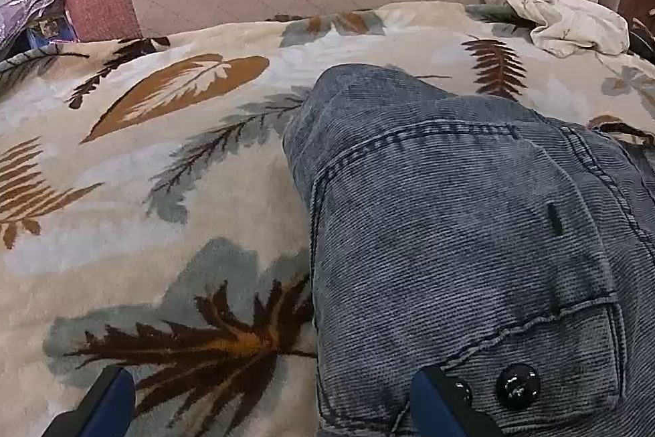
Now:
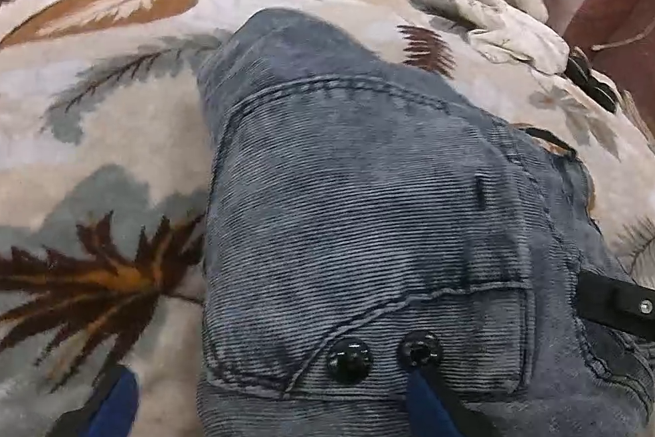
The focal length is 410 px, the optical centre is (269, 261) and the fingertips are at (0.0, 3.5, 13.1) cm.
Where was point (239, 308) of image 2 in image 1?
[345, 360]
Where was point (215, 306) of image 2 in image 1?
[325, 360]
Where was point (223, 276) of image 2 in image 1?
[330, 333]
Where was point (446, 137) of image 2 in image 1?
[517, 164]
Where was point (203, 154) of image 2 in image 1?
[301, 218]
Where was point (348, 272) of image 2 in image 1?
[440, 316]
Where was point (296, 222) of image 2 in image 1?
[388, 276]
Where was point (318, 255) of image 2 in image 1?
[411, 305]
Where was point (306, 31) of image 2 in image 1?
[370, 84]
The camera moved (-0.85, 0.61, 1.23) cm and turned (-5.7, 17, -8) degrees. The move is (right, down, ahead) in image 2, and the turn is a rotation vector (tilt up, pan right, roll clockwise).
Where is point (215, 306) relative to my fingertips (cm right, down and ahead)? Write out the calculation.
Same point in image 1: (325, 360)
Lens distortion: too large to triangulate
Estimated depth ≈ 12.6 cm
Right of the camera = (x - centre x) × depth / focal length = (215 - 269) × 12.6 / 410 = -1.7 cm
Down from the camera = (y - centre y) × depth / focal length = (306 - 261) × 12.6 / 410 = 1.4 cm
From the fingertips = (right, down, depth) - fingertips = (-1.7, 1.4, 12.6) - (0.0, 3.5, 13.1) = (-1.7, -2.1, -0.5) cm
If I closed now, would that point be between the fingertips? no
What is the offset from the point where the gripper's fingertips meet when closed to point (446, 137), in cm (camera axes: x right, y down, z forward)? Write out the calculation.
Same point in image 1: (517, 164)
Lens distortion: too large to triangulate
Estimated depth ≈ 13.1 cm
Right of the camera ≈ 6.3 cm
Down from the camera ≈ -4.4 cm
From the fingertips = (right, down, depth) - fingertips = (6.3, -4.4, 13.1) - (0.0, 3.5, 13.1) = (6.3, -7.9, 0.0) cm
If I closed now, would that point be between the fingertips? no
